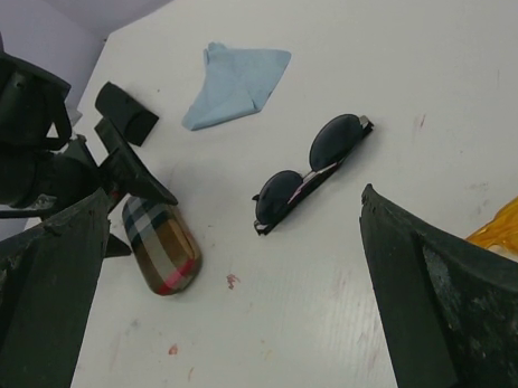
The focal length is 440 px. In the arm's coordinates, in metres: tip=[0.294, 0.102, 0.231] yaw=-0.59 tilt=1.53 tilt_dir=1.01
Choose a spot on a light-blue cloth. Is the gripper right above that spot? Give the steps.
Light-blue cloth: pixel (242, 79)
Spot straight below the gripper: (448, 328)
Error right in the image ~ -0.165 m
Error up in the image ~ 0.324 m
Image right, in the arm's axes = (cos(yaw), sin(yaw)) = (cos(-0.59), sin(-0.59)) = (0.831, -0.556)
Image up, in the arm's axes = (-sin(yaw), cos(yaw)) = (0.556, 0.831)
Move = error right * image right + error up * image up = -0.165 * (0.831, -0.556) + 0.324 * (0.556, 0.831) = (0.043, 0.361) m
Target = tip + move = (0.294, 0.102) + (0.043, 0.361) = (0.337, 0.463) m
Length of the move = sqrt(0.043**2 + 0.361**2) = 0.364 m
Lined up (within 0.02 m)? 0.364 >= 0.02, so no
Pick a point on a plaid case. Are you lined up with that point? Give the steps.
Plaid case: pixel (167, 253)
Spot straight below the gripper: (448, 328)
Error right in the image ~ -0.246 m
Error up in the image ~ 0.109 m
Image right, in the arm's axes = (cos(yaw), sin(yaw)) = (cos(-0.59), sin(-0.59)) = (0.831, -0.556)
Image up, in the arm's axes = (-sin(yaw), cos(yaw)) = (0.556, 0.831)
Move = error right * image right + error up * image up = -0.246 * (0.831, -0.556) + 0.109 * (0.556, 0.831) = (-0.144, 0.227) m
Target = tip + move = (0.294, 0.102) + (-0.144, 0.227) = (0.150, 0.329) m
Length of the move = sqrt((-0.144)**2 + 0.227**2) = 0.269 m
Lined up (within 0.02 m)? 0.269 >= 0.02, so no
